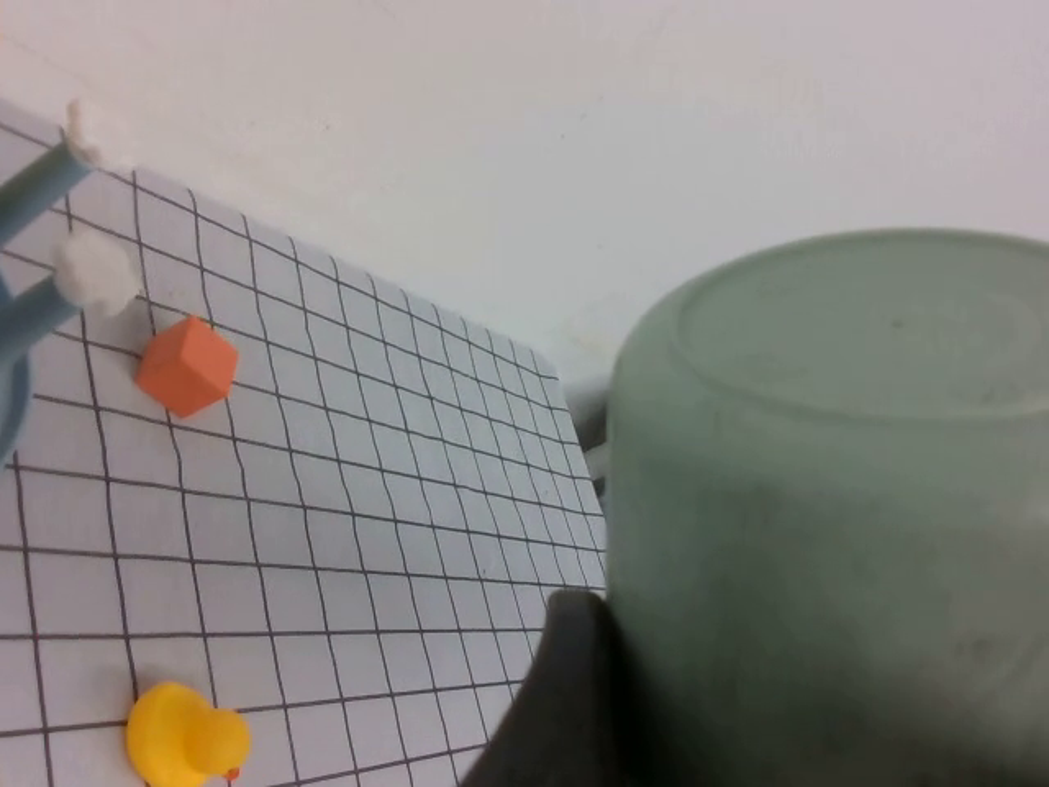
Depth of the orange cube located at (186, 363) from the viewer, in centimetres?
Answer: 42.9 centimetres
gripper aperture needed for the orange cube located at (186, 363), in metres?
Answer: 0.039 metres
